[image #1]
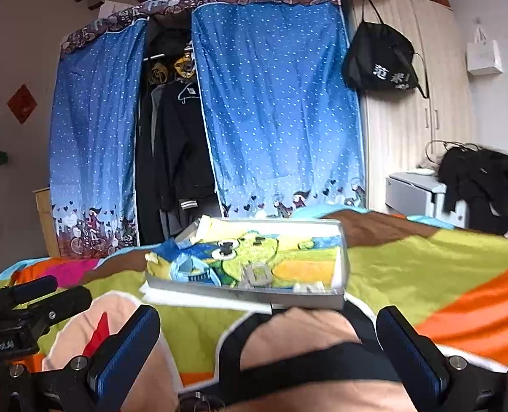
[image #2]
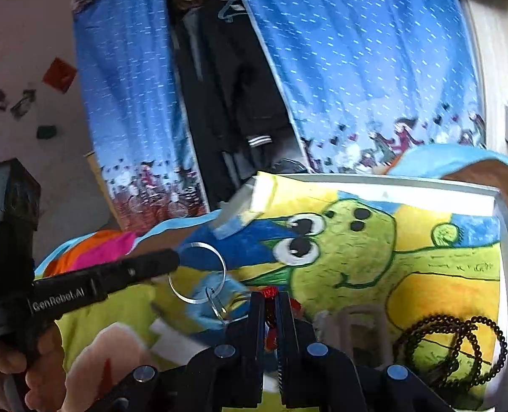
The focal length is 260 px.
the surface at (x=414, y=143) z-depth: 64.2 centimetres
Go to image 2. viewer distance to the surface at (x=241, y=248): 31.6 centimetres
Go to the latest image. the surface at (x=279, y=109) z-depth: 89.5 centimetres
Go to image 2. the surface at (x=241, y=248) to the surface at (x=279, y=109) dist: 71.5 centimetres
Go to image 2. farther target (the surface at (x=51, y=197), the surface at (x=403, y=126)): The surface at (x=51, y=197)
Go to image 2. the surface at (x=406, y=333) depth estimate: 16.1 centimetres
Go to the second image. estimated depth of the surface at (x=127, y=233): 65.6 centimetres
